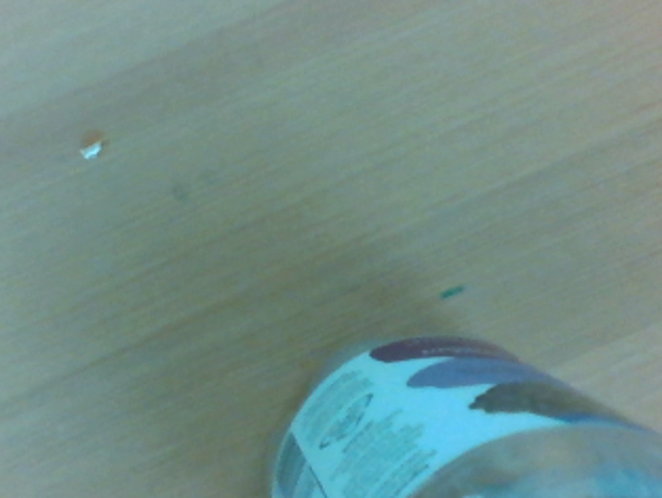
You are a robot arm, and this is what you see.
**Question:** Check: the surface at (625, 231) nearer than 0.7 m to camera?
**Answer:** yep

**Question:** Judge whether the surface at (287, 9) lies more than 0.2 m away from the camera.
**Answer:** yep

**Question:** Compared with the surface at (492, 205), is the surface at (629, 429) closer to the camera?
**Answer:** yep

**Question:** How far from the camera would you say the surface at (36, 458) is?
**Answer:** around 0.273 m

